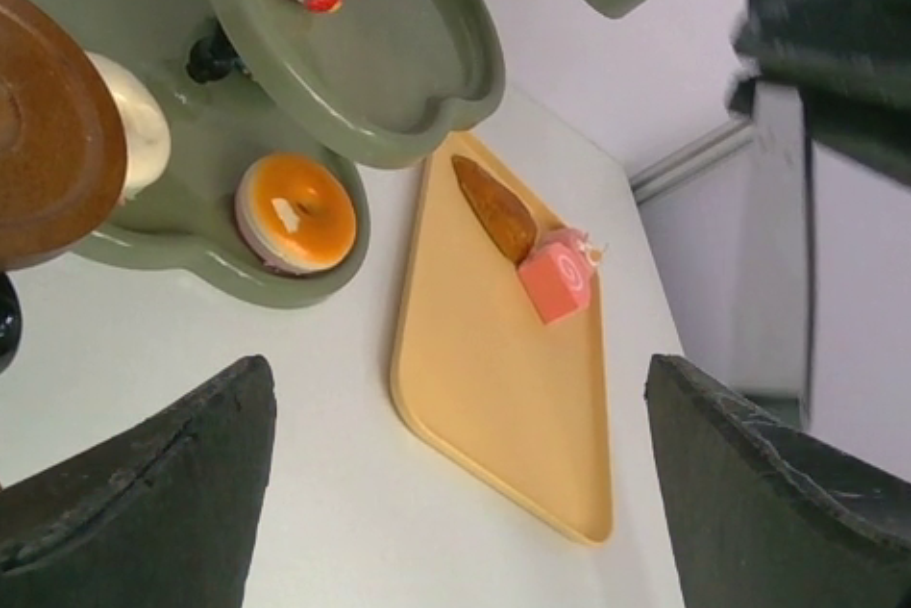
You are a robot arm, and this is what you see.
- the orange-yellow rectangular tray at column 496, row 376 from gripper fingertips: 43.9 cm
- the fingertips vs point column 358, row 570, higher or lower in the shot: higher
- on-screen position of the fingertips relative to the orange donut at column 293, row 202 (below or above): below
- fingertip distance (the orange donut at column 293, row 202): 31.8 cm
